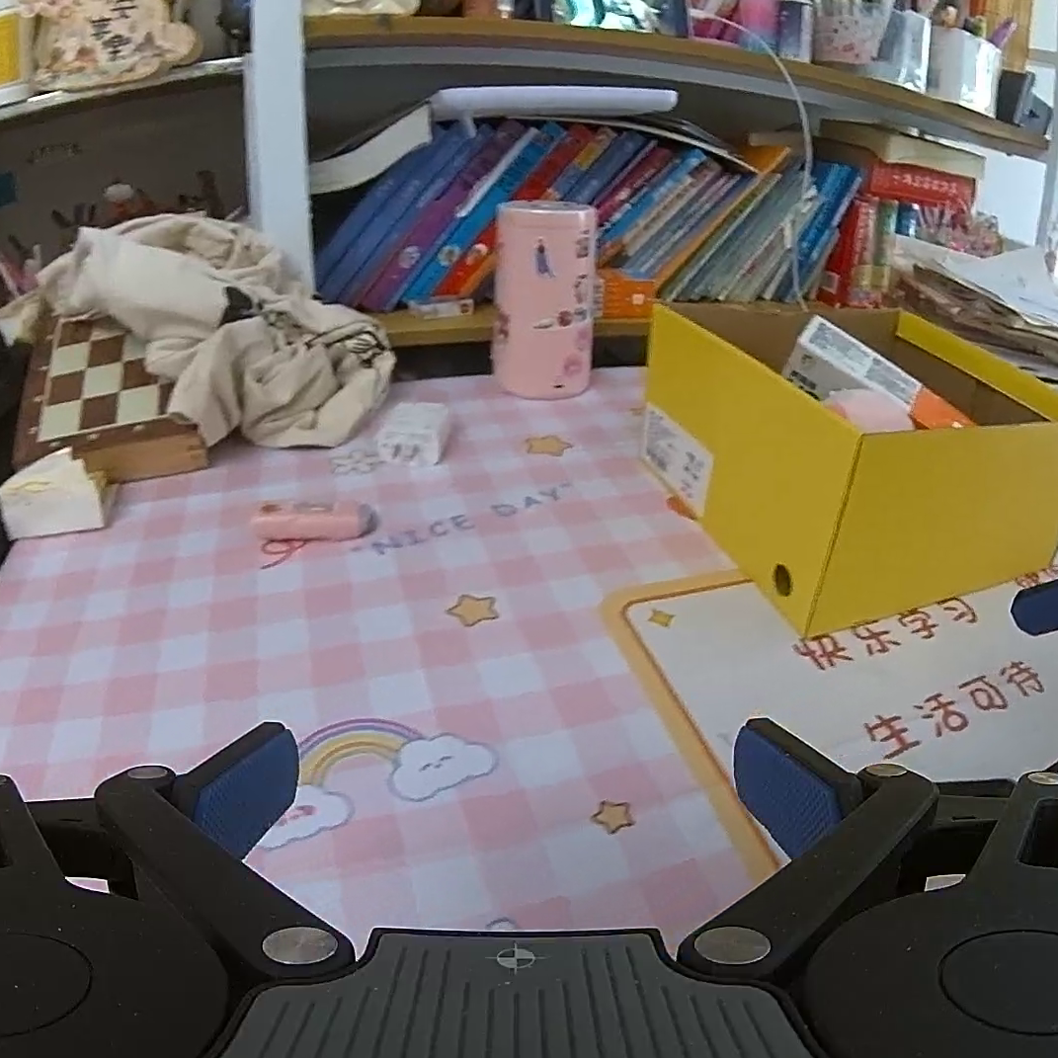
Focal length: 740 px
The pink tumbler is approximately 81 mm in width.
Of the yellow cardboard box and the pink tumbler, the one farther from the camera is the pink tumbler.
